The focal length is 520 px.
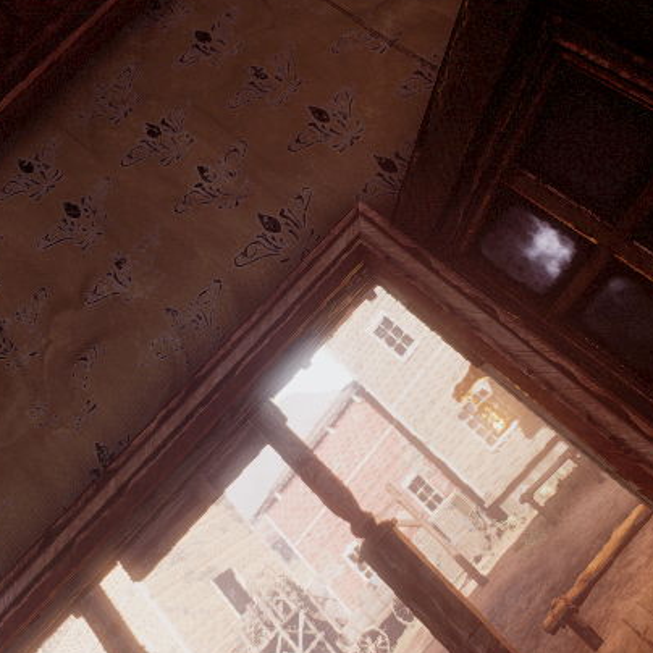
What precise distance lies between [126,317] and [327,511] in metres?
21.3

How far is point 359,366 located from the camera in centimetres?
1781

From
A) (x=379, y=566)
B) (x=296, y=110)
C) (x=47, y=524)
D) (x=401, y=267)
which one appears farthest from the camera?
(x=379, y=566)

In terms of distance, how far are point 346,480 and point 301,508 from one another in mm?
2534

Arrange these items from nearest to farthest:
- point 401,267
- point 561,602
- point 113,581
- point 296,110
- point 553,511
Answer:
point 401,267, point 296,110, point 561,602, point 553,511, point 113,581

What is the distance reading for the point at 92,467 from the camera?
1.70 m

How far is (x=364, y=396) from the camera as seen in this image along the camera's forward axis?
823 inches

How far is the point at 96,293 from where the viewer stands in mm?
1870

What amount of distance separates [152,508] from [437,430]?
51.6 feet

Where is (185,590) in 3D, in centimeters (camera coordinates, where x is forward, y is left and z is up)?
(2474, 648, -1212)

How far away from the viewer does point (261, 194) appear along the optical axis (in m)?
1.82

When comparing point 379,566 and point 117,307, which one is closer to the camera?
point 117,307

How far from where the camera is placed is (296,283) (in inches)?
62.5

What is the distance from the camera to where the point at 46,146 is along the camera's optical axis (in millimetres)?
2102

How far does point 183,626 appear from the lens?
2329cm

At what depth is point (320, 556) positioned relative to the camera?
2191 centimetres

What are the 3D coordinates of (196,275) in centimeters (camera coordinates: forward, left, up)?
(180, 45, 18)

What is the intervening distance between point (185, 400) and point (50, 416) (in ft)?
1.81

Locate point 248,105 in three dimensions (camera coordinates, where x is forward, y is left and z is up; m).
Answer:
(1.93, 0.30, 0.84)

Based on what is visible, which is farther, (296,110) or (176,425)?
(296,110)

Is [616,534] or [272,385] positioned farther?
[616,534]

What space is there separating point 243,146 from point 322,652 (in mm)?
29773

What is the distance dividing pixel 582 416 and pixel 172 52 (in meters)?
2.02
